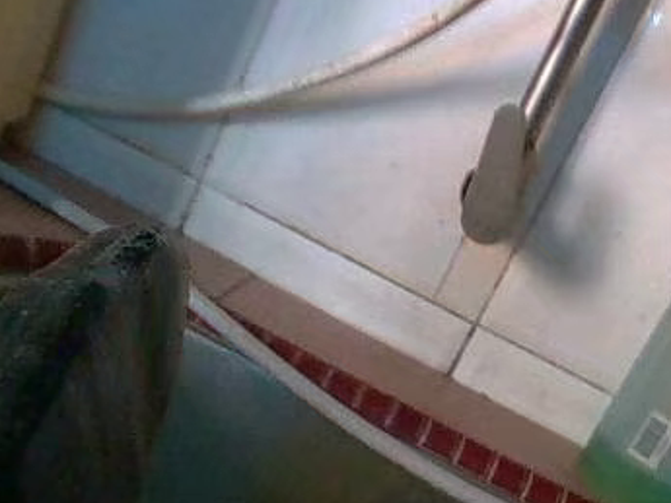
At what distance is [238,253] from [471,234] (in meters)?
0.161

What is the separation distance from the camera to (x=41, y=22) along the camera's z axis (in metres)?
0.445

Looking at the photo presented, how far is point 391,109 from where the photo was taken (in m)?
0.448

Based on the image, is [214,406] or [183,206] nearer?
[214,406]

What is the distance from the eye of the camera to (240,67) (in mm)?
464

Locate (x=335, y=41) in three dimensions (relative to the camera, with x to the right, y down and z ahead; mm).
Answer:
(0, -123, 450)

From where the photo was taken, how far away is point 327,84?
451 mm

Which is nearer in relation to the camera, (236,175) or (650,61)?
(650,61)

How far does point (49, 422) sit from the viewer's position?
0.209ft

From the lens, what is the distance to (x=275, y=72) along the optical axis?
46.0cm

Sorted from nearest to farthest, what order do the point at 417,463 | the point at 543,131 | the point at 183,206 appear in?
the point at 417,463 < the point at 543,131 < the point at 183,206

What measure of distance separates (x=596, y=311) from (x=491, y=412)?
8.4 cm

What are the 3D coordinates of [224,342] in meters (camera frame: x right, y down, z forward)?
(-0.056, 0.046, 0.399)

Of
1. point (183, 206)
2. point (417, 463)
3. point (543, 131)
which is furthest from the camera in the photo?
point (183, 206)

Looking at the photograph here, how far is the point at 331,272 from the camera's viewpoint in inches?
18.55

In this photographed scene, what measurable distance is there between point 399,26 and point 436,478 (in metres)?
0.247

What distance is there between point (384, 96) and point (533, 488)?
9.01 inches

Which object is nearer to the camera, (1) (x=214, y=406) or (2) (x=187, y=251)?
(1) (x=214, y=406)

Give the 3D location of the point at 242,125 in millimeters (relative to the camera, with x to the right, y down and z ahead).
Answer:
(-56, -77, 469)

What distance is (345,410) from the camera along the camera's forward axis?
388 mm

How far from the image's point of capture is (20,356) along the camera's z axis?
2.64 inches

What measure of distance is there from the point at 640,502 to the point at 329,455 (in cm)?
16.0

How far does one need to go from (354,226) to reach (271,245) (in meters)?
0.054
